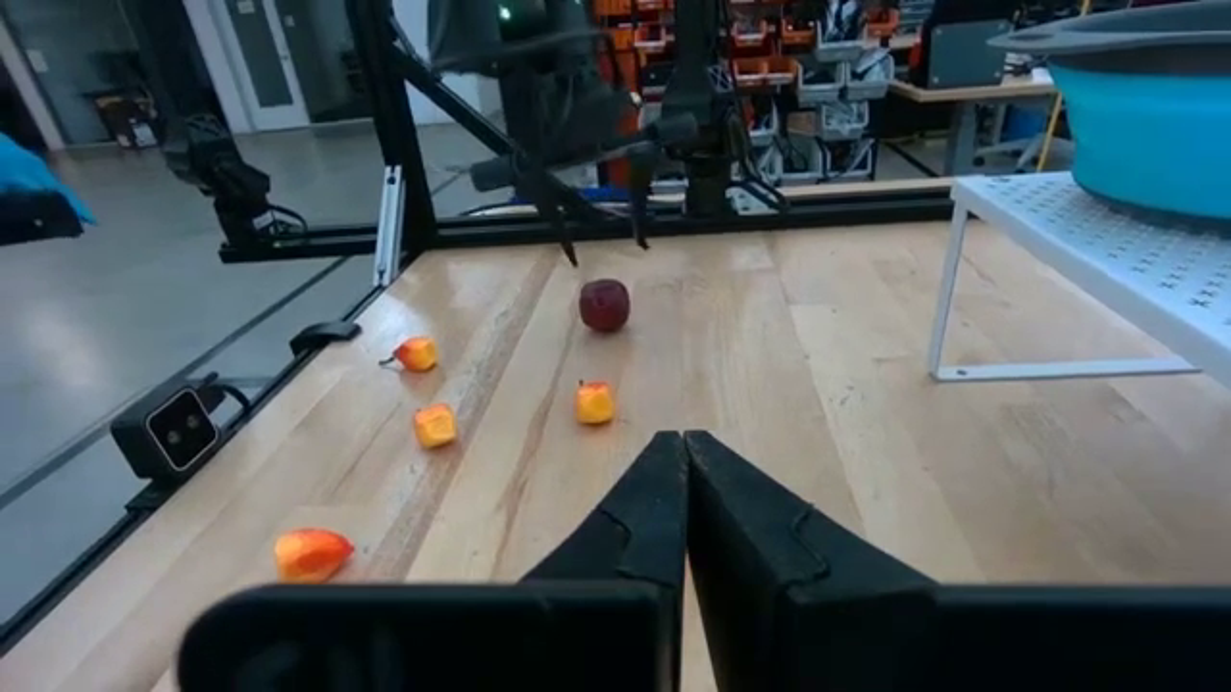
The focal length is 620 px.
<question>Camera-frame coordinates of the dark red ball (x right, y forward, z up), in millimeters?</question>
<answer>(-12, 520, 37)</answer>
